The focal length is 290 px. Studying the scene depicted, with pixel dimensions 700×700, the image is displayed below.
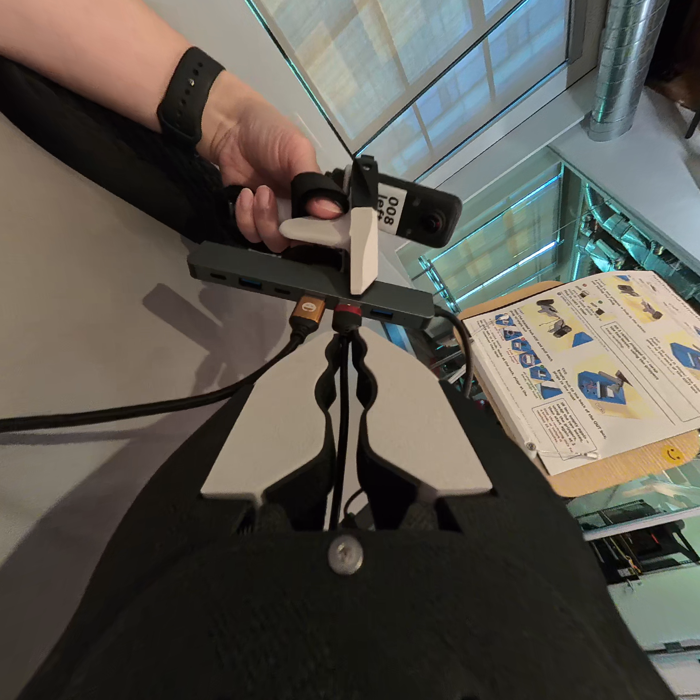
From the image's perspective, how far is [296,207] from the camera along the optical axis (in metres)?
0.187

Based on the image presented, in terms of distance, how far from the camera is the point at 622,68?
2.184 meters

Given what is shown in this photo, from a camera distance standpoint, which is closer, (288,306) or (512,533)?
(512,533)

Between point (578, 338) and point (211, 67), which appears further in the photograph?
point (578, 338)

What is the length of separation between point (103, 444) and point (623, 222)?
174.34 inches

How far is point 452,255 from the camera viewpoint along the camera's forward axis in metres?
4.569

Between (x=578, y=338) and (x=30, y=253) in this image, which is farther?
(x=578, y=338)

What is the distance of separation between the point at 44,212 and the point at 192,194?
0.105 meters

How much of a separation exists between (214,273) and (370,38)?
309.2cm

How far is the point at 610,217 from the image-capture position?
3212 mm

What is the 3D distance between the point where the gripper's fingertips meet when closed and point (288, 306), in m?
0.208

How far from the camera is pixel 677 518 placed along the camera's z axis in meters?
2.720

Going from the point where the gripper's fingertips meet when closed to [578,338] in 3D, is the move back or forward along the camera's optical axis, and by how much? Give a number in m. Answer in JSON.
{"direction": "forward", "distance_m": 0.353}

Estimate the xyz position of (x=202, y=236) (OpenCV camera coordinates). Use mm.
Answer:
(-127, -98, 252)

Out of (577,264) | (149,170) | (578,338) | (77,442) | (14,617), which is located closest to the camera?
(14,617)

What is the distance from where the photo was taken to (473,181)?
10.347 feet

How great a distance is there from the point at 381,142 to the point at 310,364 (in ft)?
11.269

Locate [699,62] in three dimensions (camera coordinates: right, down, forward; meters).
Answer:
(2.881, -2.373, 2.424)

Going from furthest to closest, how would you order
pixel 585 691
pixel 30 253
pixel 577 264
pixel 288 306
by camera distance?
1. pixel 577 264
2. pixel 288 306
3. pixel 30 253
4. pixel 585 691

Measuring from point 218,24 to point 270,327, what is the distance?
271.3 cm

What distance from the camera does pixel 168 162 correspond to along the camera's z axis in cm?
23.4

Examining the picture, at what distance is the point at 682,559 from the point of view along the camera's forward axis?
3821 mm

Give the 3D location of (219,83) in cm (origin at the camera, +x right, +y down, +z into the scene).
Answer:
(-9.0, -18.3, 20.2)

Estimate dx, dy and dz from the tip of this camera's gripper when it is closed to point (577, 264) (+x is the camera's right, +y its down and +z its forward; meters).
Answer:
(3.582, -1.338, 4.474)

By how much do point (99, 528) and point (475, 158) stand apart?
4.053m

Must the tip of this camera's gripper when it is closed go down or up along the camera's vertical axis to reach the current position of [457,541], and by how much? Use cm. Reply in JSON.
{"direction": "down", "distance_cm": 4.0}

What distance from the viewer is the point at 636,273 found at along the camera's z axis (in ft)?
1.896
